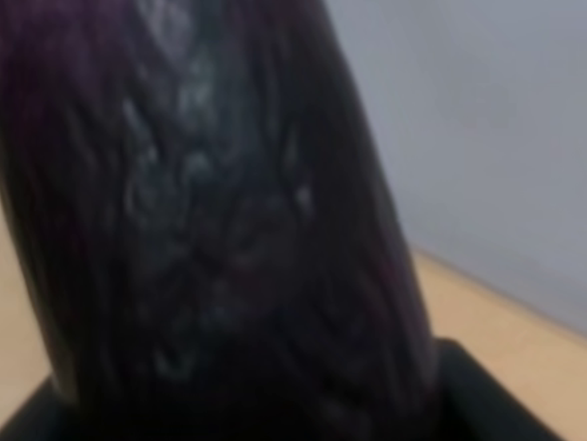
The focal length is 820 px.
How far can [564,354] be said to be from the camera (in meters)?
0.50

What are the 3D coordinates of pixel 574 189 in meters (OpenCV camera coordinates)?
(0.172, -0.019, 0.502)

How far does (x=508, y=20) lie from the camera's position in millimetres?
471

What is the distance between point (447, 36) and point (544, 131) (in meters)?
0.08

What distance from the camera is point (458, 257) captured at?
23.30 inches

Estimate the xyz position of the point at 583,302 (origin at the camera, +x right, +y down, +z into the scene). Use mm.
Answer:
(189, 53, 533)

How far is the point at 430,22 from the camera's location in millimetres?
511

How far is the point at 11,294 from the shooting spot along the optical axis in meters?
0.52

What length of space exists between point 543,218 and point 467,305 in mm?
74

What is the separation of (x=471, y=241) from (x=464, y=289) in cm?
4.2

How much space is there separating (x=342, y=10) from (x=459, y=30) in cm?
9.2

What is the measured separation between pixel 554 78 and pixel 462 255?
0.531 ft

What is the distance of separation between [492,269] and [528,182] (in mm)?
78

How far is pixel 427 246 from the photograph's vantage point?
60.8cm

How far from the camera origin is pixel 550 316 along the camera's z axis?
55.2 centimetres

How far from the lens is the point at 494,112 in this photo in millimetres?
514

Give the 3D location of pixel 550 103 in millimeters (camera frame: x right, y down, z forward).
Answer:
(151, -69, 482)

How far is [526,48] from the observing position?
473mm
